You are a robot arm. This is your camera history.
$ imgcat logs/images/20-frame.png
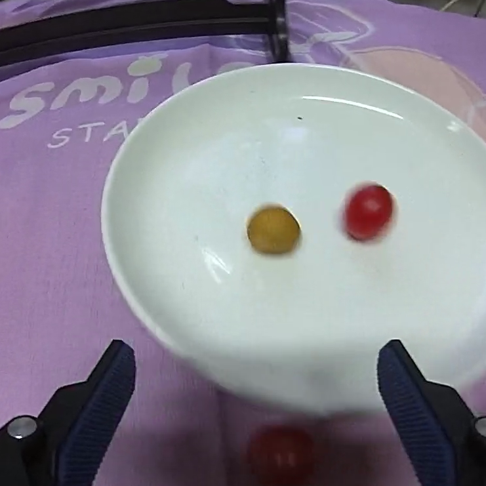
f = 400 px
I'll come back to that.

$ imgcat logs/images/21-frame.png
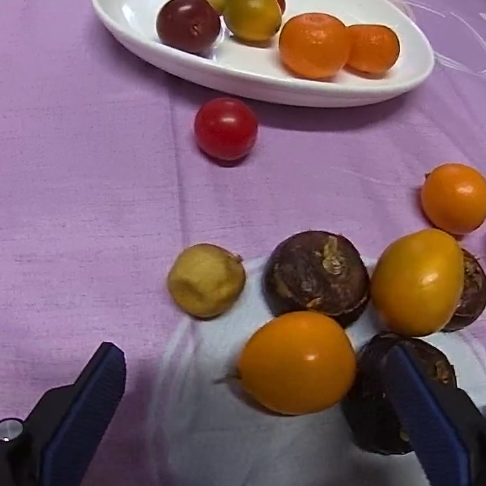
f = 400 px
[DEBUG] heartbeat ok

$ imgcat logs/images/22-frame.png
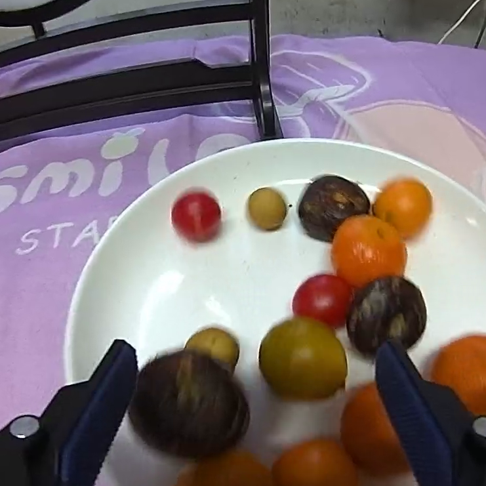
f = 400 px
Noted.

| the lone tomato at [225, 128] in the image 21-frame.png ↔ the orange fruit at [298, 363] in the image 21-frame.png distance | 11.0 cm |
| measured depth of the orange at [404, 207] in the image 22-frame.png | 22.5 cm |
